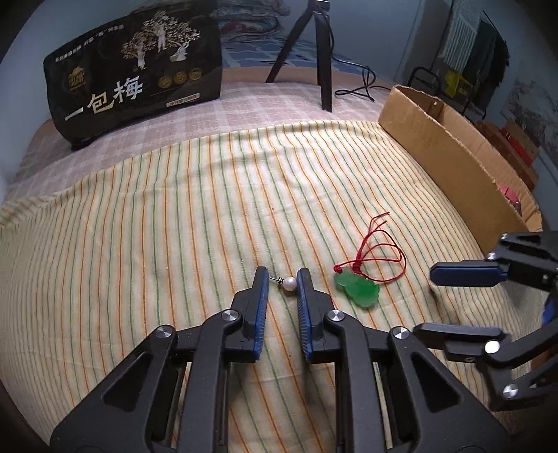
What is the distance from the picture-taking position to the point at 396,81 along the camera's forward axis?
159.5 cm

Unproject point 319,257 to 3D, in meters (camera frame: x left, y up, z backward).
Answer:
(-0.026, -0.024, -0.133)

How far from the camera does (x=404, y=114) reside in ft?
0.666

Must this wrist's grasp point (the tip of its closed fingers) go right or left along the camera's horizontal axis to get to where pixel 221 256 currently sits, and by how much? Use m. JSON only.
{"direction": "left", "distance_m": 0.035}

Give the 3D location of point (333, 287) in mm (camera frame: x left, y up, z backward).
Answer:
(-32, -41, -122)

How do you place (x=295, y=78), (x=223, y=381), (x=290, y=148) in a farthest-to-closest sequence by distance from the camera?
1. (x=295, y=78)
2. (x=290, y=148)
3. (x=223, y=381)

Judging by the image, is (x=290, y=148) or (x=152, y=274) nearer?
(x=152, y=274)

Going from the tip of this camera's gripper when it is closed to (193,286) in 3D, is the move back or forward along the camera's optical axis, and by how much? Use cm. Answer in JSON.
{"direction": "back", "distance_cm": 1.8}

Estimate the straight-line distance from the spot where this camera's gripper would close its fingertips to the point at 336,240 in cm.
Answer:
4.5

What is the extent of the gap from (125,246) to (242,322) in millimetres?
99

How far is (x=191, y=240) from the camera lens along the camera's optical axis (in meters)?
0.129

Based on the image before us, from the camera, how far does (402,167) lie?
0.205 metres

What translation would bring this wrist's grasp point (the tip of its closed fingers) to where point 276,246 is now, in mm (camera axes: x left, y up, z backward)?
(2, 18, -4)

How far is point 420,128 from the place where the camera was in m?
0.189

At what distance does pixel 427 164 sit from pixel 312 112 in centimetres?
15.7

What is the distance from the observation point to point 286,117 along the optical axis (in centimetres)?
23.3

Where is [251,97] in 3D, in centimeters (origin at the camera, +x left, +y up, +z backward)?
(3.9, 17.0, -26.3)

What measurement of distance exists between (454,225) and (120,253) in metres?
0.287

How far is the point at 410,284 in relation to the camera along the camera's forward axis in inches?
4.95

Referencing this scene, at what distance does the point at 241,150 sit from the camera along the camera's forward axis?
183 mm

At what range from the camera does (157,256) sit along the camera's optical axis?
11.8 centimetres

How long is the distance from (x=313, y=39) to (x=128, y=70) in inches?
62.81

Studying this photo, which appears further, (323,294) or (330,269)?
(330,269)

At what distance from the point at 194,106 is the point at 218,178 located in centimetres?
15.2

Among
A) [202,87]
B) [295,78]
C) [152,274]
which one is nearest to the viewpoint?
[152,274]

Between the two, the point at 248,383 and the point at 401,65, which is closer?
the point at 248,383

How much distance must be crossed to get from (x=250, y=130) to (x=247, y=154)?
3.6 cm
